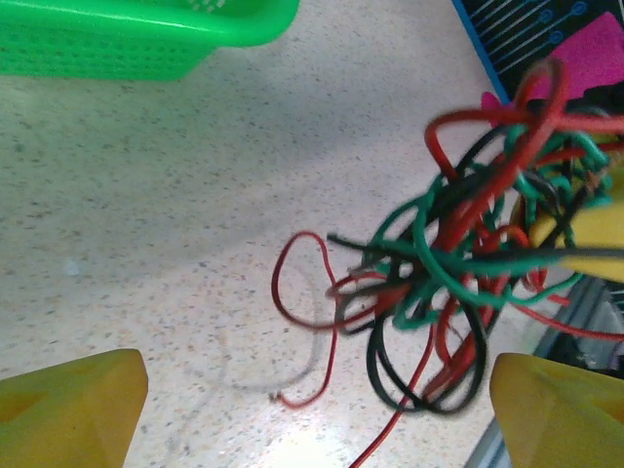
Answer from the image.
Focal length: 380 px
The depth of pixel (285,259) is 28.3 centimeters.
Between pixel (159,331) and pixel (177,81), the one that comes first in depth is pixel (159,331).
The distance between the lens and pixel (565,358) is 48.1 centimeters.
